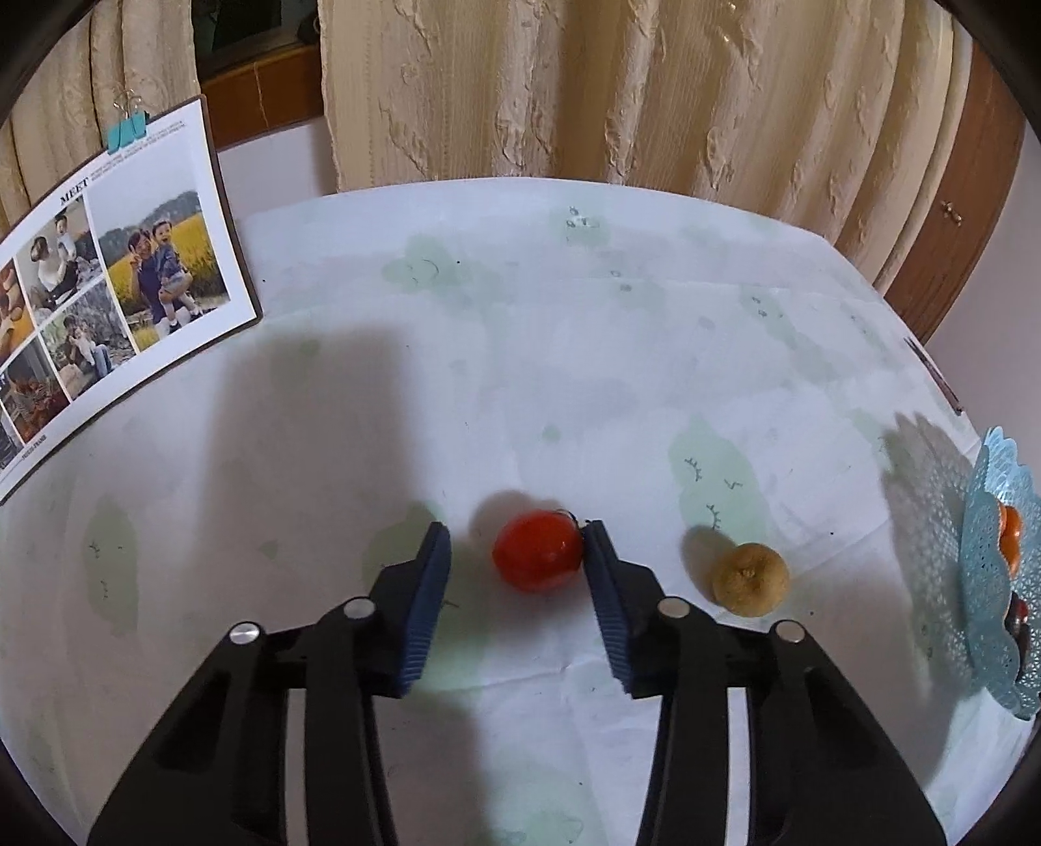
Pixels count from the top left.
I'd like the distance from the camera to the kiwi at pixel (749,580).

Approximately 10.9 cm.

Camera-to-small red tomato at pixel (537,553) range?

Roughly 11.1 cm from the viewpoint.

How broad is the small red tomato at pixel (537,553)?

It measures about 2.7 cm.

